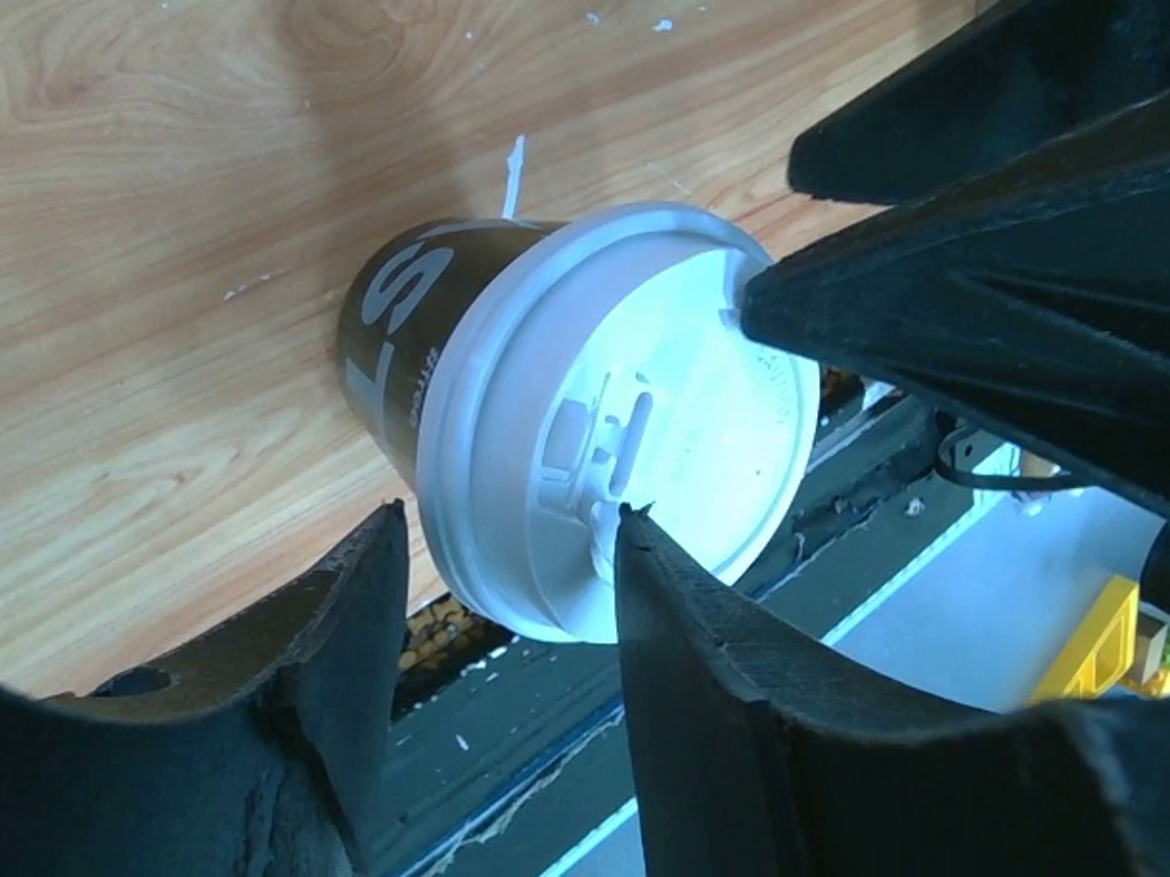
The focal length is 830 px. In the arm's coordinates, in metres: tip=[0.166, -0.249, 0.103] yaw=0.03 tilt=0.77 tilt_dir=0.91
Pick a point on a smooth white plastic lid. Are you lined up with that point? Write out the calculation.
Smooth white plastic lid: at (607, 399)
Where the gripper would land if lowered vertically: (510, 522)
Error right in the picture ≈ 0.013 m
Error up in the picture ≈ 0.024 m
Picture right, in the arm's axes = (cos(yaw), sin(yaw)) = (cos(0.03), sin(0.03)) = (1.000, 0.030)
Picture up, in the arm's axes = (-sin(yaw), cos(yaw)) = (-0.030, 1.000)
Move = error right × picture right + error up × picture up = 0.013 × (1.000, 0.030) + 0.024 × (-0.030, 1.000) = (0.012, 0.024) m
Target = tip + move = (0.166, -0.249) + (0.012, 0.024) = (0.178, -0.225) m
Distance to move = √(0.012² + 0.024²) = 0.027 m
Lined up (within 0.02 m)? 0.027 ≥ 0.02, so no
